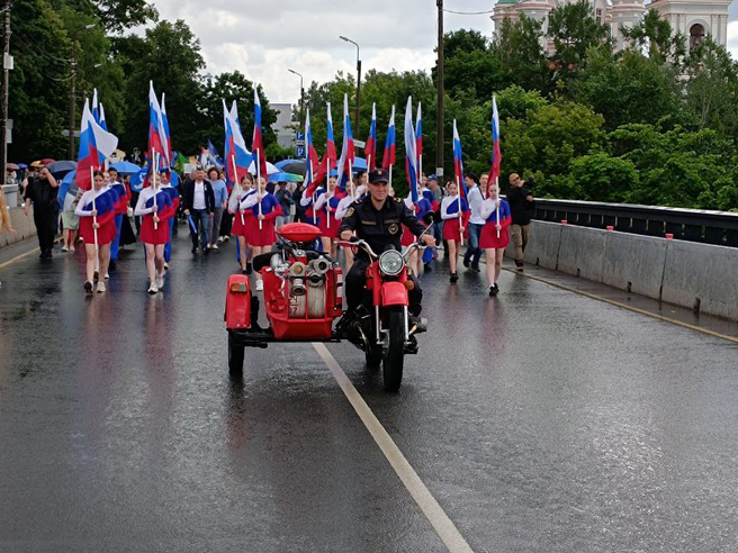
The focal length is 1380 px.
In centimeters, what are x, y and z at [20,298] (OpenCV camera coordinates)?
(-443, 28, 1761)

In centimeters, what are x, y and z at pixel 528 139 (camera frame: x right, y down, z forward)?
(512, -440, 4440)

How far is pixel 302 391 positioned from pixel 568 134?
36.2 metres

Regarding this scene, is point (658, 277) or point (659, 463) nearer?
point (659, 463)

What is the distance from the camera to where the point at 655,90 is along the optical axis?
60971 mm

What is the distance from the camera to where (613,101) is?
199ft

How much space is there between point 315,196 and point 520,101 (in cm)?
3412

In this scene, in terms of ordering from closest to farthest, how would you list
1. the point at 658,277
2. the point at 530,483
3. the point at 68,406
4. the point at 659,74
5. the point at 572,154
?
the point at 530,483 → the point at 68,406 → the point at 658,277 → the point at 572,154 → the point at 659,74

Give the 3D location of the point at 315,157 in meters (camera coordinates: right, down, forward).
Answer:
(-1.13, -2.50, 29.10)

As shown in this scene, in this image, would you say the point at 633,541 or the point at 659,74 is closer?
the point at 633,541

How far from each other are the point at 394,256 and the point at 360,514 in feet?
13.8

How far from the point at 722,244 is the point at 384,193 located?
23.6 ft

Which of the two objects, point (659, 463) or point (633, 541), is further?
point (659, 463)

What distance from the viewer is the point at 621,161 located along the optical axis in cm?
3898

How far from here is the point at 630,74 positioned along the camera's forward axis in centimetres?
6376

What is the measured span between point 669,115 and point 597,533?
47.7 m

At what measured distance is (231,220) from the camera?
33400mm

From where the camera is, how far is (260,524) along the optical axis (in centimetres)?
641

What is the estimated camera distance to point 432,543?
6100mm

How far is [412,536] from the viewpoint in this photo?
20.4 ft

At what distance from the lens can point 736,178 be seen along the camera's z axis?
117 feet

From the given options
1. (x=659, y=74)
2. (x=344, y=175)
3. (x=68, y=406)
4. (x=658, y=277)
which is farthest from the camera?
(x=659, y=74)

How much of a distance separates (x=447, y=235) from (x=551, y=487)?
16667 millimetres
